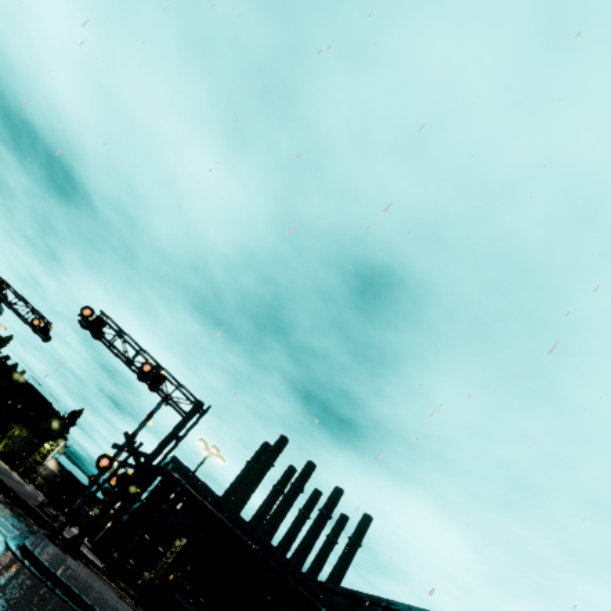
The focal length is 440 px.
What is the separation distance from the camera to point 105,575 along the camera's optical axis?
22941mm

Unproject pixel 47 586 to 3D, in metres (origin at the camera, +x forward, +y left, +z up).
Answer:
(9.79, 6.19, -6.73)

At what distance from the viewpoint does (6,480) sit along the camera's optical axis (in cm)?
3620

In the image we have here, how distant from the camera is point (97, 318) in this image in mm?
21714

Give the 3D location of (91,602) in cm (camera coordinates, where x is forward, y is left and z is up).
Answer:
(1105, 576, -796)

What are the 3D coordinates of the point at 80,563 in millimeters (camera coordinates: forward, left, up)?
(18559, 10148, -11602)

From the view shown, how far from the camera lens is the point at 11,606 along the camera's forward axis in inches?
254

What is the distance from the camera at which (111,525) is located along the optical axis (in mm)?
46237

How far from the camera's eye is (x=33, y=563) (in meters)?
10.2

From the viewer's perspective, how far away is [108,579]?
2103cm

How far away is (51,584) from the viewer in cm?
1014

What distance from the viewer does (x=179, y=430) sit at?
72.1 feet
